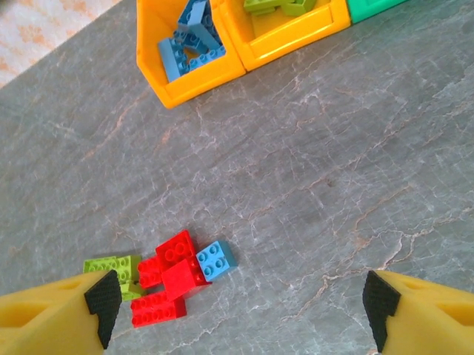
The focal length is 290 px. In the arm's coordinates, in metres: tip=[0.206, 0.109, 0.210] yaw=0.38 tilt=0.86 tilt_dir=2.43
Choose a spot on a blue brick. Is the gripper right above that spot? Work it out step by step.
Blue brick: at (216, 259)
Where the gripper would land: (345, 267)
Gap right in the image ≈ -0.126 m
Gap up in the image ≈ 0.007 m
Image right, in the arm's axes = (cos(yaw), sin(yaw)) = (cos(0.38), sin(0.38)) = (0.929, 0.371)
Image up, in the arm's axes = (-sin(yaw), cos(yaw)) = (-0.371, 0.929)
Move = gap right * image right + gap up * image up = -0.126 * (0.929, 0.371) + 0.007 * (-0.371, 0.929) = (-0.120, -0.040) m
Goal = tip + move = (0.206, 0.109) + (-0.120, -0.040) = (0.086, 0.069) m
Distance to move = sqrt((-0.120)^2 + (-0.040)^2) = 0.126 m
Lined up (within 0.02 m)? 0.126 >= 0.02, so no
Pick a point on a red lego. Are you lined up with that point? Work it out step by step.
Red lego: at (153, 308)
Where the gripper would land: (345, 267)
Gap right in the image ≈ -0.209 m
Gap up in the image ≈ -0.047 m
Image right, in the arm's axes = (cos(yaw), sin(yaw)) = (cos(0.38), sin(0.38)) = (0.929, 0.371)
Image up, in the arm's axes = (-sin(yaw), cos(yaw)) = (-0.371, 0.929)
Move = gap right * image right + gap up * image up = -0.209 * (0.929, 0.371) + (-0.047) * (-0.371, 0.929) = (-0.177, -0.121) m
Goal = tip + move = (0.206, 0.109) + (-0.177, -0.121) = (0.029, -0.012) m
Distance to move = sqrt((-0.177)^2 + (-0.121)^2) = 0.214 m
Lined up (within 0.02 m)? 0.214 >= 0.02, so no
